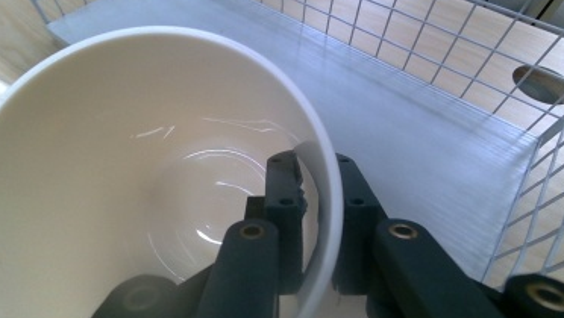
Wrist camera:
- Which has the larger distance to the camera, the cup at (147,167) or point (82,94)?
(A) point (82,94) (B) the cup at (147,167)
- B
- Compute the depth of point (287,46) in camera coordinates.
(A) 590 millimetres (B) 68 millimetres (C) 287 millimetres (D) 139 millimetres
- C
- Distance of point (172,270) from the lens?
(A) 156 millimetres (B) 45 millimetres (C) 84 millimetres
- A
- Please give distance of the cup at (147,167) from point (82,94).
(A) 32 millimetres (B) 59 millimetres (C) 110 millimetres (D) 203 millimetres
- B
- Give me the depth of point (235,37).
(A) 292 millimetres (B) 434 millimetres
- A
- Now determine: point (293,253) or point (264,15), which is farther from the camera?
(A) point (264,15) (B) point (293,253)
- A
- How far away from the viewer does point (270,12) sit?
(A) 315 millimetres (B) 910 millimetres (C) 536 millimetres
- A
